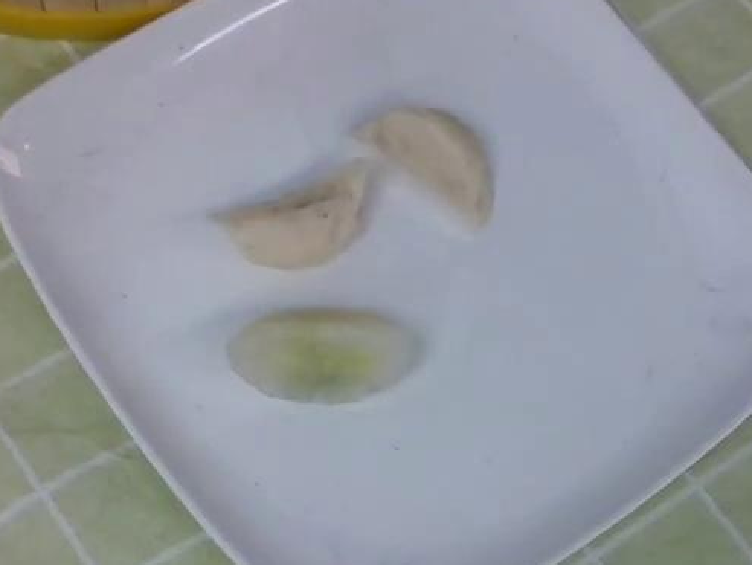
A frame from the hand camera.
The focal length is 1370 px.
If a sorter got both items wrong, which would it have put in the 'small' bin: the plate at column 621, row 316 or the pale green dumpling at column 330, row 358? the plate
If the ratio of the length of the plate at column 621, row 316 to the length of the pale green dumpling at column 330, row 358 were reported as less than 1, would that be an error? yes
